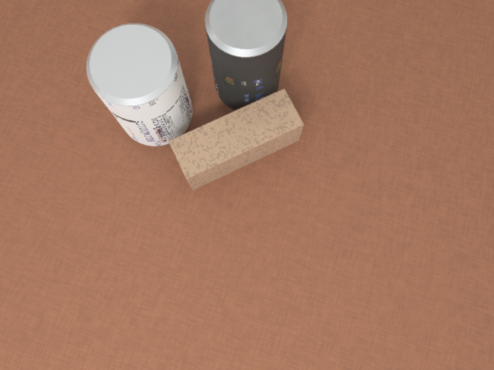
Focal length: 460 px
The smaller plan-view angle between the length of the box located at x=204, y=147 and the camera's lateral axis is 26°.
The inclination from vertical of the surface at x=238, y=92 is 0°.
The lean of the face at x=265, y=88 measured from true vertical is 0°.
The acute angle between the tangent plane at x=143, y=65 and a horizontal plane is 0°.
